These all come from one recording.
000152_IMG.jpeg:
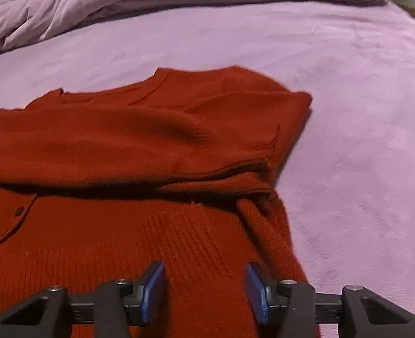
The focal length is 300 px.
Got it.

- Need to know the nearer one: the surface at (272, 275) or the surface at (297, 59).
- It looks like the surface at (272, 275) is nearer.
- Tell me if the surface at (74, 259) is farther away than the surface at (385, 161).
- No.
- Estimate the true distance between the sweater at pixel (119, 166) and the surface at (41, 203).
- Estimated: 8.2 cm.
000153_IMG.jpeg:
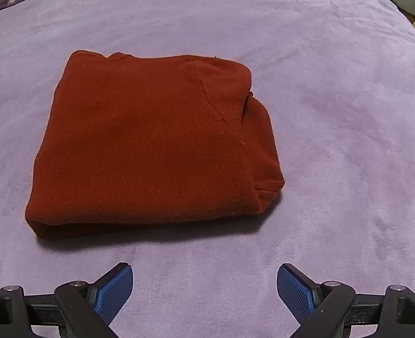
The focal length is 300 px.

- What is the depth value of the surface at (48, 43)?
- Looks like 49.5 cm.
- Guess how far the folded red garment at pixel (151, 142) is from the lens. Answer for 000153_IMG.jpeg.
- Estimated at 26.4 cm.
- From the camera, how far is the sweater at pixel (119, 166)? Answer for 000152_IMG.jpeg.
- Estimated at 23.4 cm.
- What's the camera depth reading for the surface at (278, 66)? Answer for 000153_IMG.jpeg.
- Around 39.8 cm.
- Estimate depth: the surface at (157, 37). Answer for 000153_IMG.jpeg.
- It's about 46.0 cm away.
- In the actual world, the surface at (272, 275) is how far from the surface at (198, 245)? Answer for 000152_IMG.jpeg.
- I get 5.0 cm.
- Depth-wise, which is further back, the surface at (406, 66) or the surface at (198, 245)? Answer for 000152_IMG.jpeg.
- the surface at (406, 66)
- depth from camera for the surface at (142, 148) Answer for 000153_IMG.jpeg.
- Around 26.2 cm.
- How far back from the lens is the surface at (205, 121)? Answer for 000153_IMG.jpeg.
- 27.1 cm or so.
